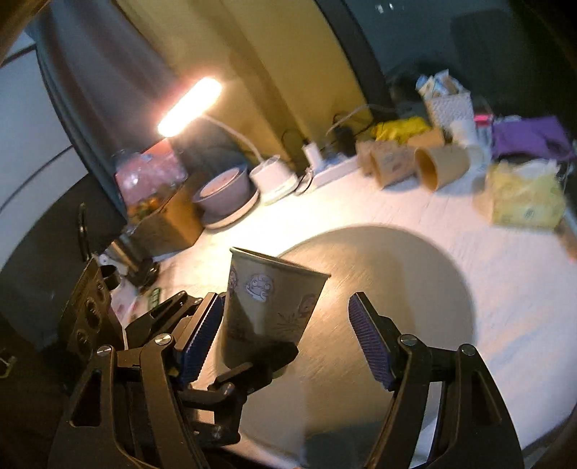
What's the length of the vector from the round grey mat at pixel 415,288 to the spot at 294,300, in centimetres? The distance is about 15.6 centimetres.
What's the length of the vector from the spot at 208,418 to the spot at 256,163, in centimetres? The distance is about 55.9 centimetres.
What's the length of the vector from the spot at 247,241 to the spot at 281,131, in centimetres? The distance is about 28.1 centimetres.
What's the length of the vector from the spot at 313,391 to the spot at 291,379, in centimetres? The distance is about 2.9 centimetres.
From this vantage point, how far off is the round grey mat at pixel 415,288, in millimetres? Roughly 205 millimetres from the viewpoint.
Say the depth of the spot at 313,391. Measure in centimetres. Estimated at 17.7 centimetres.
